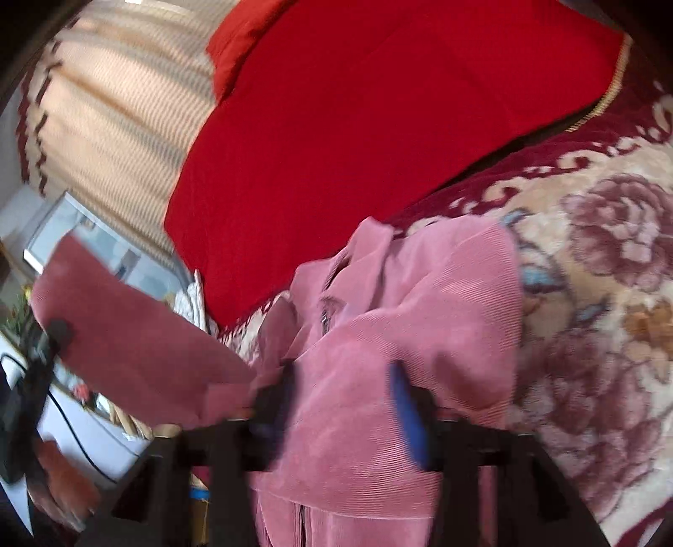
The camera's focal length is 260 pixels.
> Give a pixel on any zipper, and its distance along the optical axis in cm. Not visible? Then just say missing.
(326, 320), 27.0 centimetres
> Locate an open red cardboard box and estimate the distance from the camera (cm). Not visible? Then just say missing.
missing
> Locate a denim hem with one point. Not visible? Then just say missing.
missing
